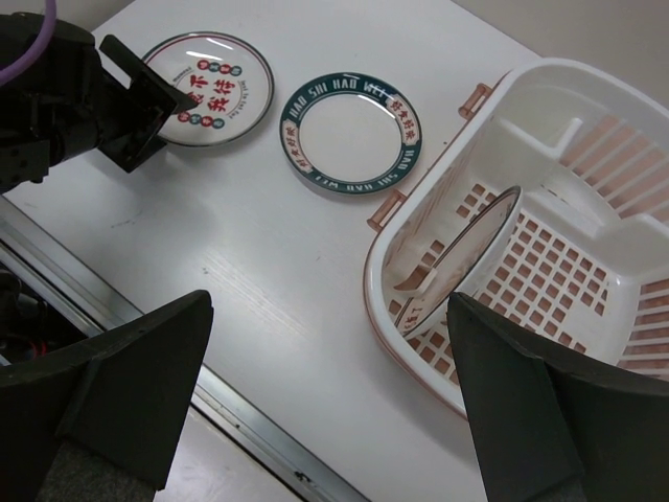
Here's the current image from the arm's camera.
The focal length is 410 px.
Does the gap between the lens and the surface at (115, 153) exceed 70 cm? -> no
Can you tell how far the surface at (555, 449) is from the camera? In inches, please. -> 2.9
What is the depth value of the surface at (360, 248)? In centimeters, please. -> 53.9
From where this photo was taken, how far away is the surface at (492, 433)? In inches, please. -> 4.1
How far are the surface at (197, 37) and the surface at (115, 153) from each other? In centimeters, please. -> 24.9
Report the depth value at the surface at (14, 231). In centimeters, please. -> 50.7
